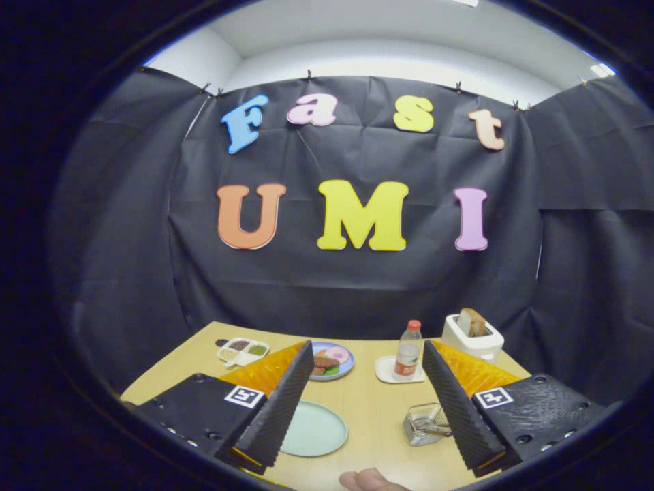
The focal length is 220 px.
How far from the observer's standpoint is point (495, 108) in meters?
0.697

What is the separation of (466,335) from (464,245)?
45.7cm

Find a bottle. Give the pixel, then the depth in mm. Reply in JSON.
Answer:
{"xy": [409, 351], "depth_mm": 437}

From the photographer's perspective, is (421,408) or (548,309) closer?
(421,408)

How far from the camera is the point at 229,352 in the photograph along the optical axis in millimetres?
598

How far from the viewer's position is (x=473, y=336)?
43.7 centimetres

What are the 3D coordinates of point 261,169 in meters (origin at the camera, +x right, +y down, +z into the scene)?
(-0.302, -0.375, 0.881)

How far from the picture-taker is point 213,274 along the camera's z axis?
3.013 feet

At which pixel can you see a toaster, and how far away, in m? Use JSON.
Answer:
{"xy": [472, 335], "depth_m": 0.440}

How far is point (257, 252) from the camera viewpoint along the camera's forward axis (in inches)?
35.07

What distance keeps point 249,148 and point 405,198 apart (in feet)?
2.460

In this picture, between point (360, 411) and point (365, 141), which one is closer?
point (360, 411)

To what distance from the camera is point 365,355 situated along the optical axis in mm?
628

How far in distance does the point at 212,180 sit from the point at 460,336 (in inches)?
46.59

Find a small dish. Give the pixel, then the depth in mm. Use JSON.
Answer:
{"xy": [385, 371], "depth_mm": 521}

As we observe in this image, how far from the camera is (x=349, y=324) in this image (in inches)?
33.41

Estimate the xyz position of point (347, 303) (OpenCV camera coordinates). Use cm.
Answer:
(7.7, 26.2, 84.7)

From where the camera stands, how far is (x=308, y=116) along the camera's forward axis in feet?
2.803

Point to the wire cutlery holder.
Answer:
[426,422]

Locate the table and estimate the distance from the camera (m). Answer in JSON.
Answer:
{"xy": [373, 408], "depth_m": 0.373}

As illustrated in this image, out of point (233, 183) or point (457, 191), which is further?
point (233, 183)

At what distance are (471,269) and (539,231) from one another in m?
0.431

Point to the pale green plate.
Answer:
[314,428]
